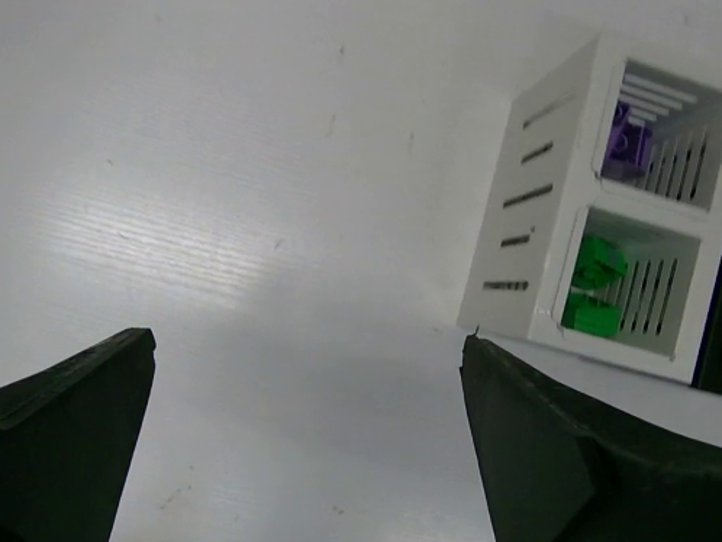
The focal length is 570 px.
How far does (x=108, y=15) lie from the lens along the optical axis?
422 millimetres

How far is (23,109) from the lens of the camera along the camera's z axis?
410mm

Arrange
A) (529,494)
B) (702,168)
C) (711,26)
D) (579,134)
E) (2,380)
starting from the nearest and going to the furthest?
(529,494) → (579,134) → (702,168) → (2,380) → (711,26)

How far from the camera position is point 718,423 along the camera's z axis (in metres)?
0.494

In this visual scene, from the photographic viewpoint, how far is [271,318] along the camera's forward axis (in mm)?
435

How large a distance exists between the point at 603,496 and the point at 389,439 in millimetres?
386

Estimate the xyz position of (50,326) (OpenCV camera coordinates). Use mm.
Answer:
(-231, 42, 408)

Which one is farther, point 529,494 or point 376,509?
point 376,509

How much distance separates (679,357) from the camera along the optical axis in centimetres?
34.6

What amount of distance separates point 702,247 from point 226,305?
1.047 ft

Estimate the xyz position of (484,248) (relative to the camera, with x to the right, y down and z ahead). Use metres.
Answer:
(0.095, -0.017, 0.444)

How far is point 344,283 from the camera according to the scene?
1.461 feet

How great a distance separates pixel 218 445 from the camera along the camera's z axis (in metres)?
0.426

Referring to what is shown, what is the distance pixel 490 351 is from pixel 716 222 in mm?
294

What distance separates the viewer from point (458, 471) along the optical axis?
45.6cm

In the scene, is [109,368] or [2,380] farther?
[2,380]

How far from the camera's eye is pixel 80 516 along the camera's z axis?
0.104 m

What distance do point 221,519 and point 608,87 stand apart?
15.70 inches

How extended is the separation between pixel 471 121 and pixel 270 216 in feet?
0.590

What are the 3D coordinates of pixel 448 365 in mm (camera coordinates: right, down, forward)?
(69, 76, 457)

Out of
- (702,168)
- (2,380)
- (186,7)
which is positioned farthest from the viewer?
(186,7)

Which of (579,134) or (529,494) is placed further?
(579,134)

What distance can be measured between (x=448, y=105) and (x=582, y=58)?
121 millimetres
